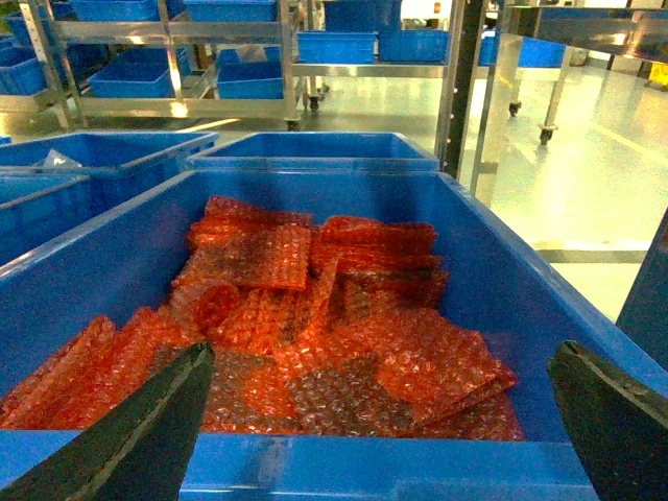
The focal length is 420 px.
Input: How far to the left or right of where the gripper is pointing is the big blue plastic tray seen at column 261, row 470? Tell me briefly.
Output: About 3.4 centimetres left, I think.
